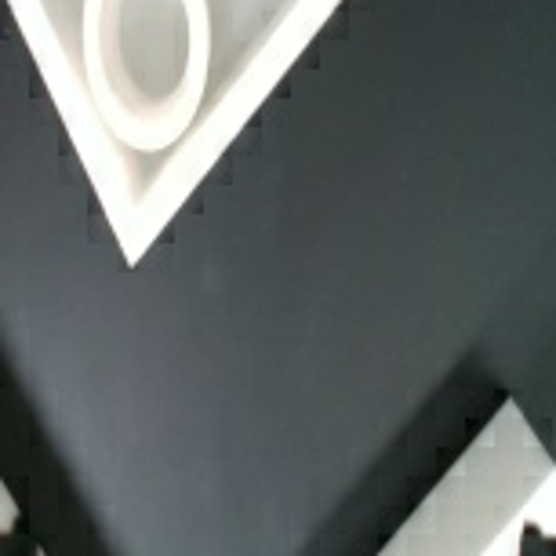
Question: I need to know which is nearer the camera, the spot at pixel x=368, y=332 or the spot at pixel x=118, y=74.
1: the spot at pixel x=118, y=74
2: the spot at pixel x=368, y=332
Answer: 1

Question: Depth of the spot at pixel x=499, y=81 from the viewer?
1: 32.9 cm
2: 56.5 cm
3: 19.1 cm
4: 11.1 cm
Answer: 3

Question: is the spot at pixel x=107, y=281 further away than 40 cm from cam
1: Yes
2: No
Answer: 2

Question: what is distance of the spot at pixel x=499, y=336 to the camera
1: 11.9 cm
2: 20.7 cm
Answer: 2

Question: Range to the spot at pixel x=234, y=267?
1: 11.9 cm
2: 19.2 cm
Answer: 2

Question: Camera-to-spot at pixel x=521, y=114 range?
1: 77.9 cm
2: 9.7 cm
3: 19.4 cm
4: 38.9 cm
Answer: 3

